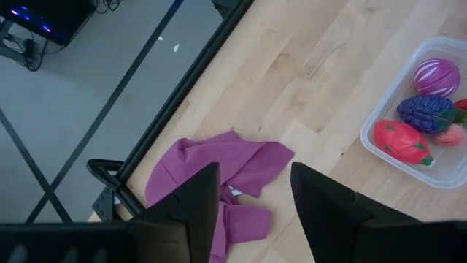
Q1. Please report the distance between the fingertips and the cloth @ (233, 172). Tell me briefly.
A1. approx 28.5 centimeters

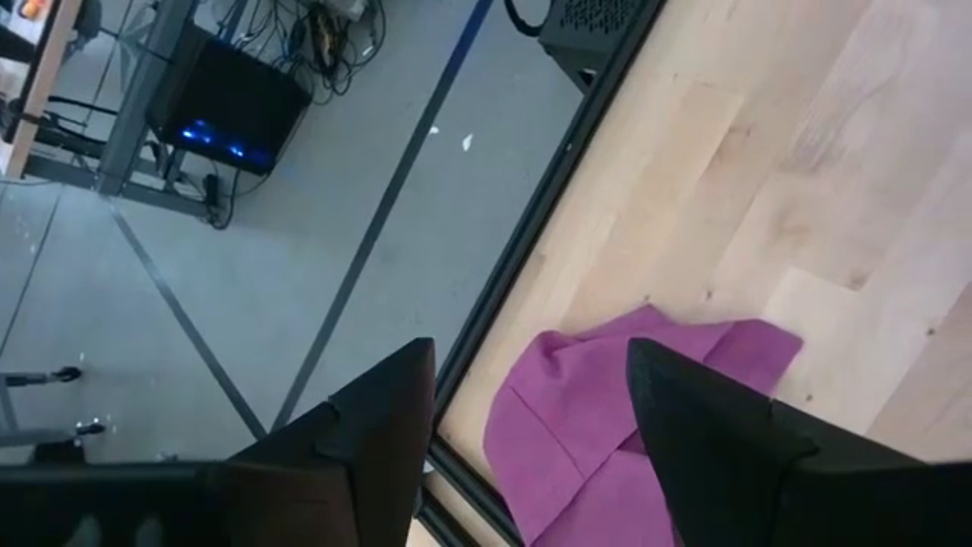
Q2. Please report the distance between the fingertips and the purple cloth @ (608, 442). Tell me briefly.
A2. approx 31.2 centimeters

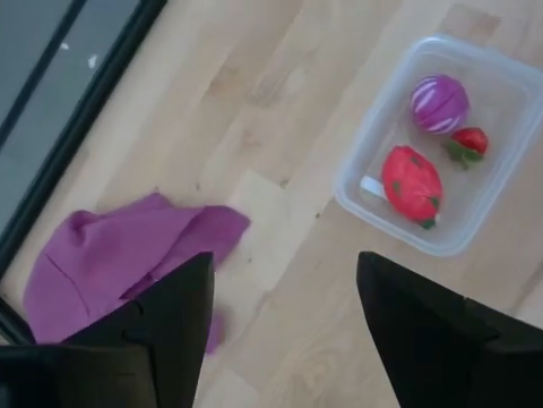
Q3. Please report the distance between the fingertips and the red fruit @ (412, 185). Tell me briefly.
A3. approx 24.0 centimeters

